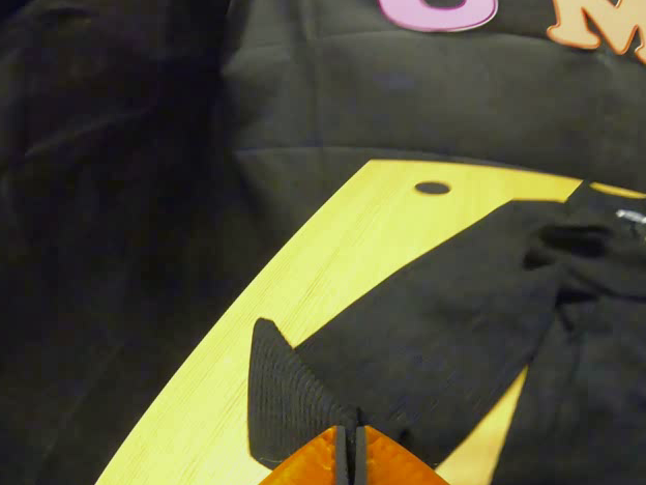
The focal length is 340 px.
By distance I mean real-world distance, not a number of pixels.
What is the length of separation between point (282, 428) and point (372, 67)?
2.475 ft

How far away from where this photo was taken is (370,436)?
110 millimetres

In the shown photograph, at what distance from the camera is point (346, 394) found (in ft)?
0.566

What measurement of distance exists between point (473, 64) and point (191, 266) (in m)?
0.750

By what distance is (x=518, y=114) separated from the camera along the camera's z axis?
0.546 m

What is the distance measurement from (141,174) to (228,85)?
39.9 centimetres

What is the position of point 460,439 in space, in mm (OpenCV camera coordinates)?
(72, 117, 132)

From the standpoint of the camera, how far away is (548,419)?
0.120m

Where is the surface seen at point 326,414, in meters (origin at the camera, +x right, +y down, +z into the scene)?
(0.000, 0.100, 0.149)

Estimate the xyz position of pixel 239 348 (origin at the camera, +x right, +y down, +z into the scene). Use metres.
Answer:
(-0.061, 0.083, 0.215)

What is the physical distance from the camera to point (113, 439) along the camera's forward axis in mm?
354

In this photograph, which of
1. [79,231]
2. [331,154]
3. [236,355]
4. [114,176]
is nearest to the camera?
[236,355]

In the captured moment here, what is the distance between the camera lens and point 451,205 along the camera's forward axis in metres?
0.385

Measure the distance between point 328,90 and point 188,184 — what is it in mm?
390

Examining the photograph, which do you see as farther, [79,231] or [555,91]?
[555,91]

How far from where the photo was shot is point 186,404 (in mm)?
172

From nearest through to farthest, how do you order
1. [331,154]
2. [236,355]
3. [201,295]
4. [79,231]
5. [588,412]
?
[588,412]
[236,355]
[79,231]
[201,295]
[331,154]

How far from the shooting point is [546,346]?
0.547 feet

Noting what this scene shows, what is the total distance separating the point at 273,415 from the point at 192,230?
563 millimetres

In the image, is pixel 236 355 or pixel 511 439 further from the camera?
pixel 236 355

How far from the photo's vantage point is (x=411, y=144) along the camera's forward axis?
68.9 cm

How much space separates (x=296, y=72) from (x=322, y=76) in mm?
66
